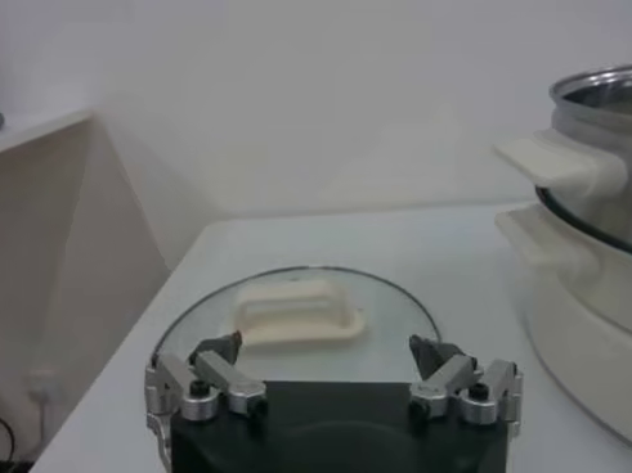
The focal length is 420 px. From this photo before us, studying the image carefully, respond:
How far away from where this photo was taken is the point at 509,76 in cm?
57.8

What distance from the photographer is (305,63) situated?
59.8 cm

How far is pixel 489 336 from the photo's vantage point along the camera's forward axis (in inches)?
15.73

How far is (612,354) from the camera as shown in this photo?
0.885ft

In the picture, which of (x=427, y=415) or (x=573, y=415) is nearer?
(x=427, y=415)

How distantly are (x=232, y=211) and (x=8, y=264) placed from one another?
47.9 centimetres

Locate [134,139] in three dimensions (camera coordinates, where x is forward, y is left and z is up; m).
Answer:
(0.674, 0.292, 0.156)

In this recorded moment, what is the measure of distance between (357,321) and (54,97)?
0.60 m

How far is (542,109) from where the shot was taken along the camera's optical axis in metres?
0.59

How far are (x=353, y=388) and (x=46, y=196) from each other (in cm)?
76.5

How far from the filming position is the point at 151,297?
2.644 ft

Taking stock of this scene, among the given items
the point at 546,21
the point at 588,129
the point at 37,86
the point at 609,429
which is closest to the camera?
the point at 588,129

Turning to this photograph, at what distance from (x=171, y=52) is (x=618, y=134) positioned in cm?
57.5

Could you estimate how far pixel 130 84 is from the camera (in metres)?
0.64

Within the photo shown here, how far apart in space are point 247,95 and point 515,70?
1.232ft

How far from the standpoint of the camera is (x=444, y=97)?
0.60 m

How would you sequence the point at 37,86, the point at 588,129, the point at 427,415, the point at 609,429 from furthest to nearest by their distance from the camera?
the point at 37,86
the point at 609,429
the point at 588,129
the point at 427,415

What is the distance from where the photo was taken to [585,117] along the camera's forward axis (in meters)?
0.25

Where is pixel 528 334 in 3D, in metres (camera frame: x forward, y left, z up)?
(0.393, -0.197, -0.091)

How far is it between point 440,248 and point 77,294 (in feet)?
2.29

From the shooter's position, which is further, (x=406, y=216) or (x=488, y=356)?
(x=406, y=216)

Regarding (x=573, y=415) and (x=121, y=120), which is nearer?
(x=573, y=415)

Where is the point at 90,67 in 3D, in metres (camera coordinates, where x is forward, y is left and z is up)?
(0.632, 0.341, 0.255)
